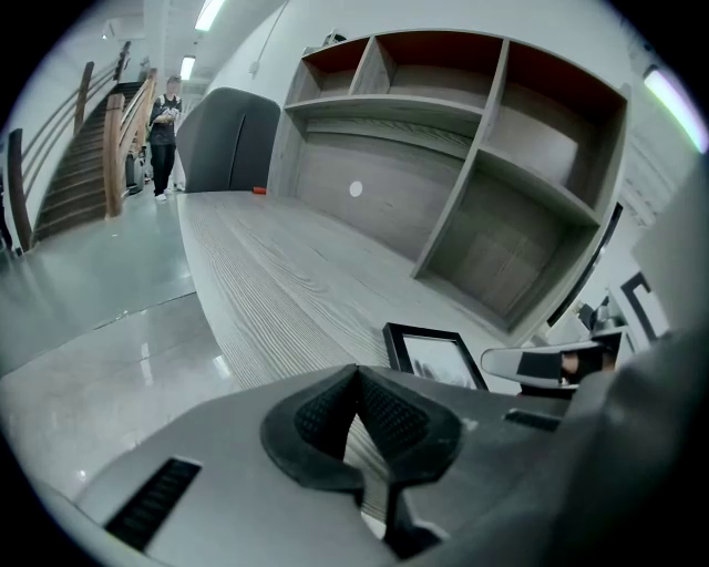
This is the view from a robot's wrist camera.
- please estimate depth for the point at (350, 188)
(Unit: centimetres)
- approximately 50.2 centimetres
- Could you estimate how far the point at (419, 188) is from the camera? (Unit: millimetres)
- approximately 384 millimetres
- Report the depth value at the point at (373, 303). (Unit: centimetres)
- approximately 22.6 centimetres
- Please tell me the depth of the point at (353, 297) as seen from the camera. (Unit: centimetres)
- approximately 22.6 centimetres
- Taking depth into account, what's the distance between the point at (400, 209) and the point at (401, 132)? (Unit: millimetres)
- approximately 212 millimetres
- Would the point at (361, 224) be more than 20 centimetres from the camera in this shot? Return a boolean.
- true
